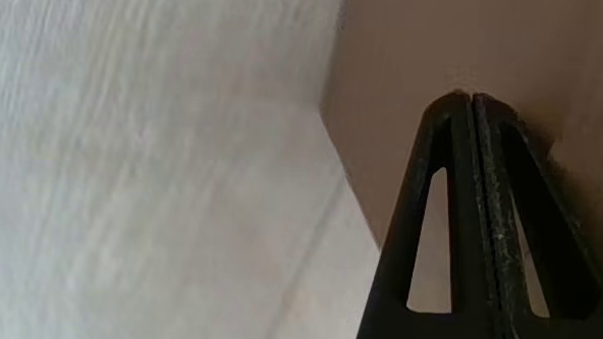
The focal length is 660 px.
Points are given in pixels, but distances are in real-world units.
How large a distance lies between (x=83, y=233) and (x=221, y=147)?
2.40 inches

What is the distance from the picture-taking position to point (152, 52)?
22.8cm

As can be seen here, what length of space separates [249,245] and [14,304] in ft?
0.30

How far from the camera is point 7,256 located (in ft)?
0.86

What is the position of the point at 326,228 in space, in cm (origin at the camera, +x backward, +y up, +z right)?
(-30.0, -2.6, 1.2)

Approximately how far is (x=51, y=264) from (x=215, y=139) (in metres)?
0.08

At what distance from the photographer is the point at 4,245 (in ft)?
0.85

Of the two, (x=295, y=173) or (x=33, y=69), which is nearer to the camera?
(x=33, y=69)

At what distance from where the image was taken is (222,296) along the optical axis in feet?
1.01

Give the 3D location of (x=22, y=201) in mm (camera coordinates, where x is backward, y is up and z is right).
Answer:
(-250, -11, -95)

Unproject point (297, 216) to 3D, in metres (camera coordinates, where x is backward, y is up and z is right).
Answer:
(-0.291, -0.020, 0.000)

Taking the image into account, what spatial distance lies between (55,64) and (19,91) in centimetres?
1.4

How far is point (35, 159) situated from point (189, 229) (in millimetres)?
65

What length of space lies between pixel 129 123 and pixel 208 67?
34mm

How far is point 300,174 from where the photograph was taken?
277 millimetres

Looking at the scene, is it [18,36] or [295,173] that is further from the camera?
[295,173]

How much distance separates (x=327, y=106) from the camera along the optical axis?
0.25m

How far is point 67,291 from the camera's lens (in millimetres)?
281

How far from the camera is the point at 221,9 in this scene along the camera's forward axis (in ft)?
0.73

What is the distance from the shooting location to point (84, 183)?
25.2cm
